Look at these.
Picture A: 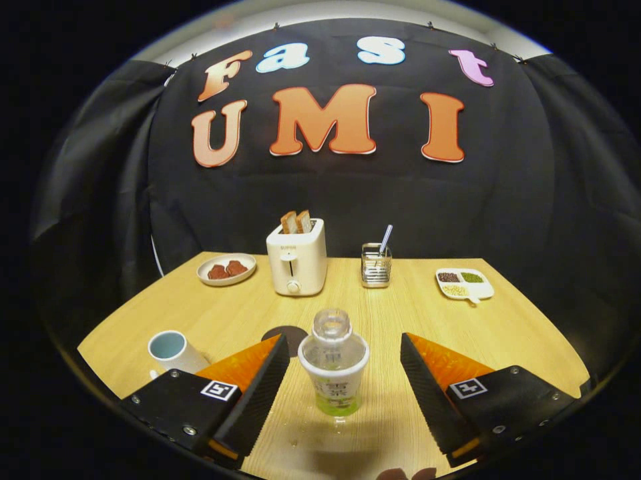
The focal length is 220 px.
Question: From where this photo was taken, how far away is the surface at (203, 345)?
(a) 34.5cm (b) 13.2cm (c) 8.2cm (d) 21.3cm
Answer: (a) 34.5cm

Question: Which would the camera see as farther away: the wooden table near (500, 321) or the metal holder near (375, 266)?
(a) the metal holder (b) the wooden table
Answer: (a) the metal holder

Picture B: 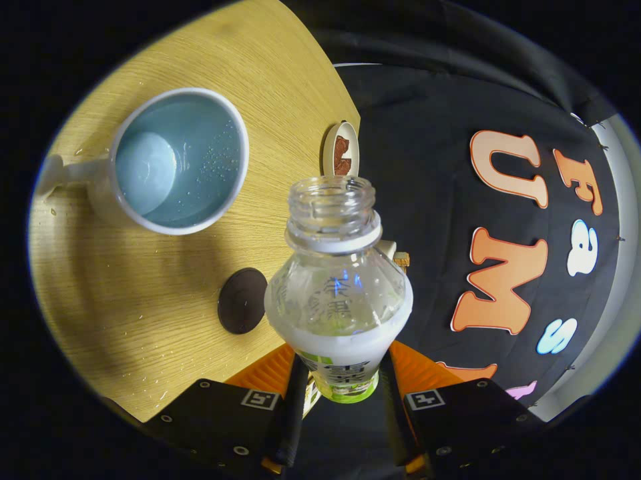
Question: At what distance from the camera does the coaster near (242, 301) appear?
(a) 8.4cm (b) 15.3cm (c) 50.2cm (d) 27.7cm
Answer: (d) 27.7cm

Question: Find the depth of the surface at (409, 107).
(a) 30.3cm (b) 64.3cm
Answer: (b) 64.3cm

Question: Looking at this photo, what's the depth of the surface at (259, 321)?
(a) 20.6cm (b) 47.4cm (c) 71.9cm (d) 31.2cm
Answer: (d) 31.2cm

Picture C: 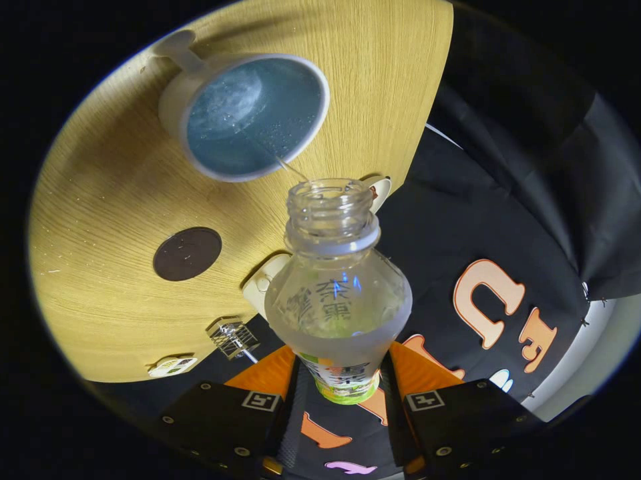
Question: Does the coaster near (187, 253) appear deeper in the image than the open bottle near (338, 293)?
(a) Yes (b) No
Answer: (a) Yes

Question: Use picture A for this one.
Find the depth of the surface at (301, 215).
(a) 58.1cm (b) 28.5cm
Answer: (a) 58.1cm

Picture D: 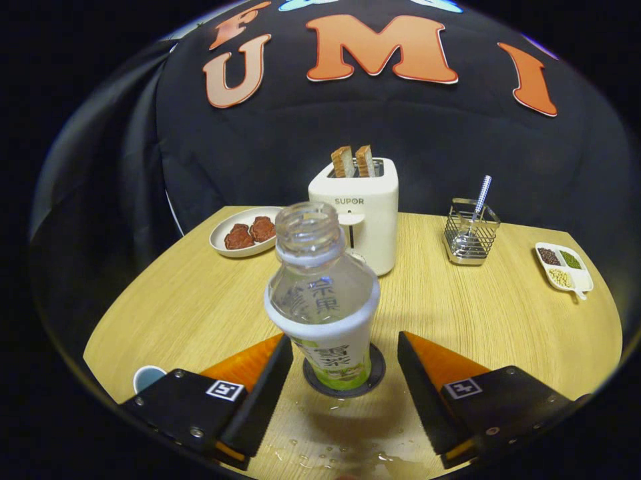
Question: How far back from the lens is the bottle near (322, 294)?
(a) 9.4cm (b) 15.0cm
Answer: (a) 9.4cm

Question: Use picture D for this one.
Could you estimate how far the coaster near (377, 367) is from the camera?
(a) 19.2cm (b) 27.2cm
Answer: (a) 19.2cm

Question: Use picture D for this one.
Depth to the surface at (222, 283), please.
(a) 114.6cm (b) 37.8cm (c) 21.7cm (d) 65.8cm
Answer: (b) 37.8cm

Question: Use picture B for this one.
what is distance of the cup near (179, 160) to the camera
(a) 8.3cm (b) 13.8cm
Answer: (b) 13.8cm

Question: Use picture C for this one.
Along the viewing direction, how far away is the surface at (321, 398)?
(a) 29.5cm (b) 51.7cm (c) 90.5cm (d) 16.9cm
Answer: (b) 51.7cm

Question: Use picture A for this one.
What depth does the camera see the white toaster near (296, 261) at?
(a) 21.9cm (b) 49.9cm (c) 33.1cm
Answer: (b) 49.9cm

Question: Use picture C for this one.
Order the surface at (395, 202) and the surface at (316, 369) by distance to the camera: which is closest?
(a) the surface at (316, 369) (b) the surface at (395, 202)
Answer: (a) the surface at (316, 369)

